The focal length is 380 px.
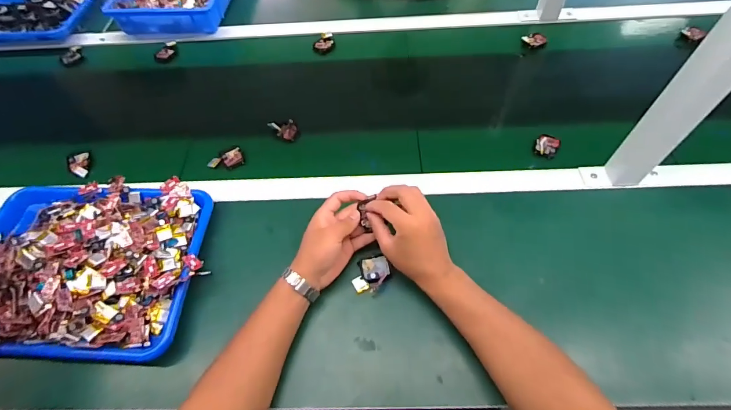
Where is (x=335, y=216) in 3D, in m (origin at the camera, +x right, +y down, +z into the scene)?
(-0.041, 0.015, 0.515)

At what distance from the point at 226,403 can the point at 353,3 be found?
2.955ft

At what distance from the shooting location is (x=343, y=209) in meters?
0.515

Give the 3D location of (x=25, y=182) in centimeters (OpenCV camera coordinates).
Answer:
(-67.2, -4.4, 74.5)

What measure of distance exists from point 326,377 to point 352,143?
14.75 inches

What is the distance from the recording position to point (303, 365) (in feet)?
1.513

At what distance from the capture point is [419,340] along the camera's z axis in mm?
479

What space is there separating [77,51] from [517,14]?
0.953 metres

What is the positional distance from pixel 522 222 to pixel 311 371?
1.219 ft

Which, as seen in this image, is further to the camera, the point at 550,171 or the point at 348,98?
the point at 348,98

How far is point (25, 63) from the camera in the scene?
2.624ft

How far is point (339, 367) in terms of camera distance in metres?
0.464

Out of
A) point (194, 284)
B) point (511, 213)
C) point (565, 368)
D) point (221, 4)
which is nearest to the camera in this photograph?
point (565, 368)

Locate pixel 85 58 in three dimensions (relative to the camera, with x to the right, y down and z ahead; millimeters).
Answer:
(-603, -315, 811)

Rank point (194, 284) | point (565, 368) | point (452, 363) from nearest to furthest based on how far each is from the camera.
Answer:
point (565, 368)
point (452, 363)
point (194, 284)

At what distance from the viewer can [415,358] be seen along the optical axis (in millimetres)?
470

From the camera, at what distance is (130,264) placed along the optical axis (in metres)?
0.494

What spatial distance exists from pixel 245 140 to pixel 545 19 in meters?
0.667

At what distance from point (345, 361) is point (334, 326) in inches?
1.77

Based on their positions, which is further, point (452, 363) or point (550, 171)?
point (550, 171)

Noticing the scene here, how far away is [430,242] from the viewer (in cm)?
44.4

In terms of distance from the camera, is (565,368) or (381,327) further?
(381,327)

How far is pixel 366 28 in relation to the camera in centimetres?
81.7
